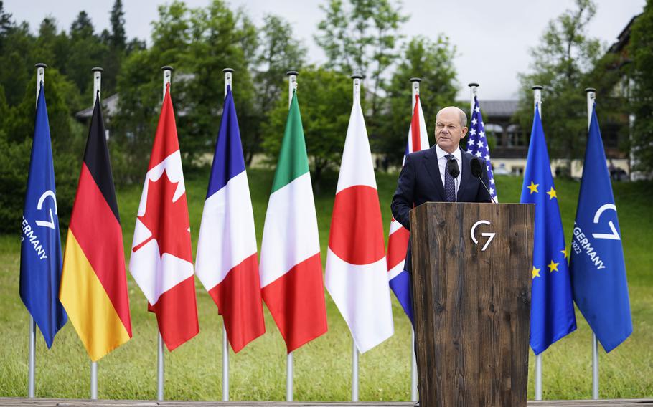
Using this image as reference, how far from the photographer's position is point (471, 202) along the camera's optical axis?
24.1 feet

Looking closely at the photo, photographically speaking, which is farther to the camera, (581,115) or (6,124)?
(581,115)

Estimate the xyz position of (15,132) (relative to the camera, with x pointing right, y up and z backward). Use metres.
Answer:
(-11.58, 2.63, -49.91)

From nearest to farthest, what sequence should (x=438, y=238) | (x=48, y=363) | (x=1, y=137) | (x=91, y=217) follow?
(x=438, y=238) → (x=91, y=217) → (x=48, y=363) → (x=1, y=137)

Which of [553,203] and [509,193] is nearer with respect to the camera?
[553,203]

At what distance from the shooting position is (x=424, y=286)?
6.99 metres

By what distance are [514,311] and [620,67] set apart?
2384 inches

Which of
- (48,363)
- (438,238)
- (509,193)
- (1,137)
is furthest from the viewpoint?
(509,193)

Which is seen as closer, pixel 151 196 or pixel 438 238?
pixel 438 238

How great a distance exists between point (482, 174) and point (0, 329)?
627 inches

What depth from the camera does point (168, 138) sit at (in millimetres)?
11492

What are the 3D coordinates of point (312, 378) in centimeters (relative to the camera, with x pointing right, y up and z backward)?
(-17, -212, -1622)

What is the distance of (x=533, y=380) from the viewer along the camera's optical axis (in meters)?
16.9

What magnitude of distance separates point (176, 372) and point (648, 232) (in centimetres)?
3488

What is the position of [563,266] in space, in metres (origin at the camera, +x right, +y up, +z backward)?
(2.12, -0.56, -11.98)

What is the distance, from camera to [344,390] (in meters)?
15.2

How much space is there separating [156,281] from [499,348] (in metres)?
5.13

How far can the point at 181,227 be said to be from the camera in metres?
11.4

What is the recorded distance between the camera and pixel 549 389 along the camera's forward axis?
15.5 meters

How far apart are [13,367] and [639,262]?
29620 mm

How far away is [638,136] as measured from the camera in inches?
2186

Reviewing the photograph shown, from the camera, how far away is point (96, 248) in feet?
37.1

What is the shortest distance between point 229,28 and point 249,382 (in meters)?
52.7
